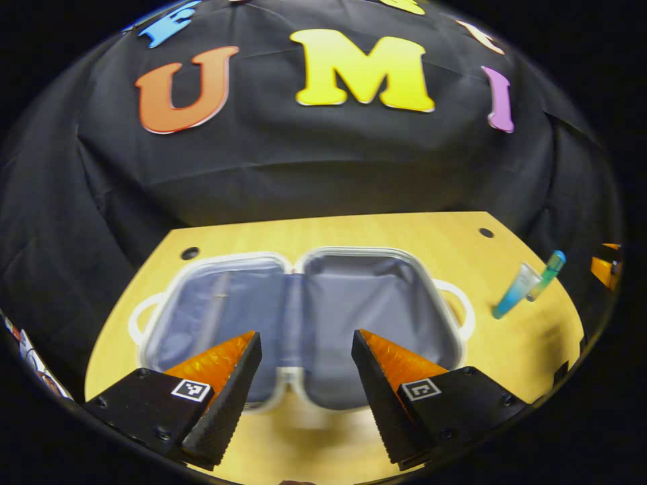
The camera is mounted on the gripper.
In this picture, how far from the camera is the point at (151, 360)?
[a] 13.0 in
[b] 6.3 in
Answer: b
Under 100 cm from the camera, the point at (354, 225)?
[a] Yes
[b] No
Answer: a
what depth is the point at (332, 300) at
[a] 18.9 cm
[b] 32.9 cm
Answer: b
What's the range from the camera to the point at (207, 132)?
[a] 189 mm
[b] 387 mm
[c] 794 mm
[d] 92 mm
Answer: b
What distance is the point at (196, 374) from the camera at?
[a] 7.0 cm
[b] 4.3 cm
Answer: a
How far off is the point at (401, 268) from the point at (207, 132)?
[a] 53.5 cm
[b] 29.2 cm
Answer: a
